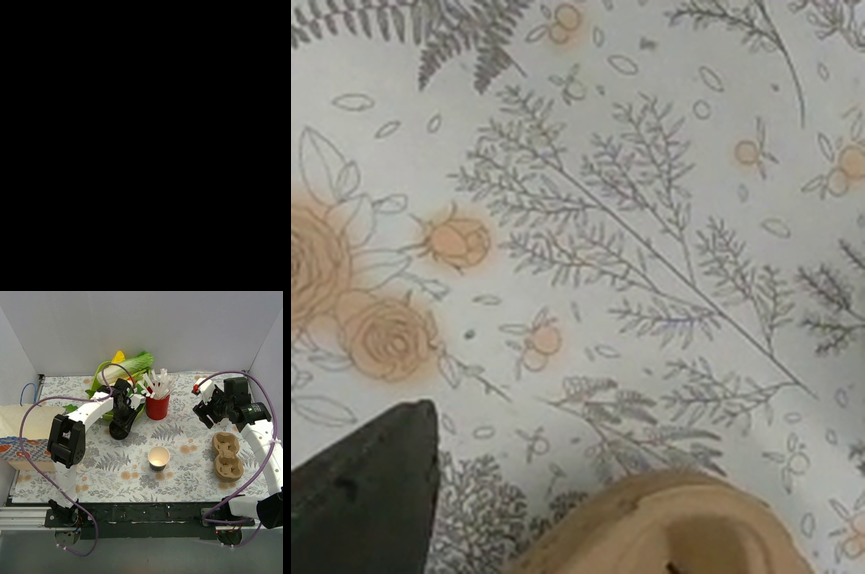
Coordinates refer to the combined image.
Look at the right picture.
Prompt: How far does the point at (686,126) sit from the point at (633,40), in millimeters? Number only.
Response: 35

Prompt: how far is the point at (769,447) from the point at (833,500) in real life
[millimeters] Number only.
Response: 34

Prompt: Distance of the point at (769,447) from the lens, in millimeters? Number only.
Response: 397

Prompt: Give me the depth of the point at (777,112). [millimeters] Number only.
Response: 387

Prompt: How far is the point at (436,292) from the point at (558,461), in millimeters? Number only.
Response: 72

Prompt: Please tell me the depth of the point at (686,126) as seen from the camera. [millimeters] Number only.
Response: 381

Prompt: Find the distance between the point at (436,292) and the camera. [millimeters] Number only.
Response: 368

